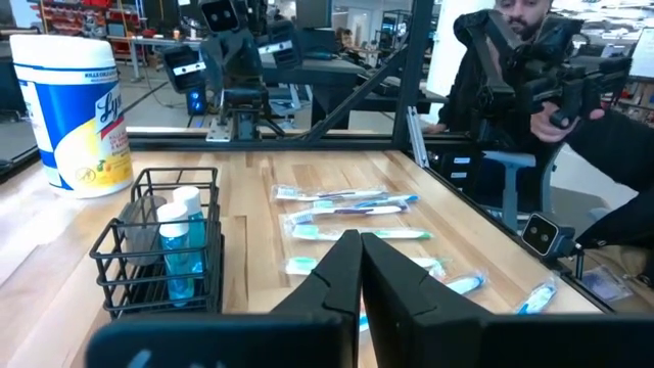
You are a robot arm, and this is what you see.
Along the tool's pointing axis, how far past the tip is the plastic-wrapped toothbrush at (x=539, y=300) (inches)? 7.3 inches
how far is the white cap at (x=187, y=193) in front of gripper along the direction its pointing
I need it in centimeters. 16.7 centimeters
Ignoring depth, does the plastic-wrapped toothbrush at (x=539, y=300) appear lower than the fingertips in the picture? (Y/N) Y
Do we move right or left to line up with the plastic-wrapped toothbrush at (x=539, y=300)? right
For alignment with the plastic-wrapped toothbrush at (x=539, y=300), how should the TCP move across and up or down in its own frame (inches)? right: 8.1 inches, down: 6.8 inches
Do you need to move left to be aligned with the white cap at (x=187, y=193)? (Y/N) Y
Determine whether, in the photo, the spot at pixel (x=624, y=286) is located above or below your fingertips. below
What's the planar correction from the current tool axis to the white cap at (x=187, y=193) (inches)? left: 5.2 inches, down: 1.8 inches
